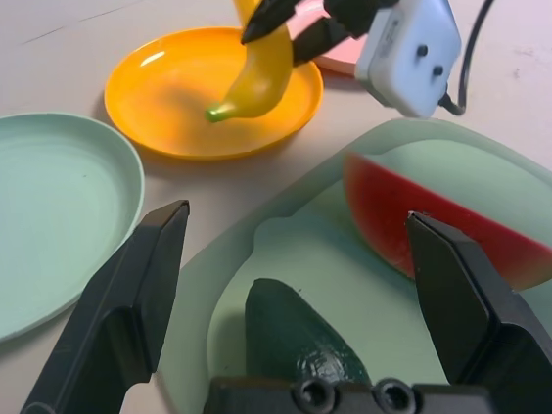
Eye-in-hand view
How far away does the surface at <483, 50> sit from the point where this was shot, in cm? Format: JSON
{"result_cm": 43.3}
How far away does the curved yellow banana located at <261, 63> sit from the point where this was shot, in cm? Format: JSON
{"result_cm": 29.4}
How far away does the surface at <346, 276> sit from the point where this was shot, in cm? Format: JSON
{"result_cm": 26.0}
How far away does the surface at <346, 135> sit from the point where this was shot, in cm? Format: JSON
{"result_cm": 35.0}
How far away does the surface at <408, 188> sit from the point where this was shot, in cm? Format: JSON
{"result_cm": 21.9}
